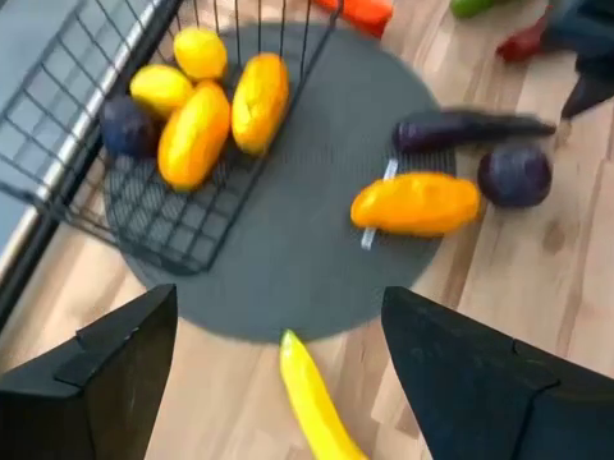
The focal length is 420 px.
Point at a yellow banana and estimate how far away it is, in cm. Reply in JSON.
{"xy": [319, 396], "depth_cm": 35.1}
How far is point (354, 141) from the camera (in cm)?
44.0
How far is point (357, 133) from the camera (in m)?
0.442
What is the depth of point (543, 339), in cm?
36.9
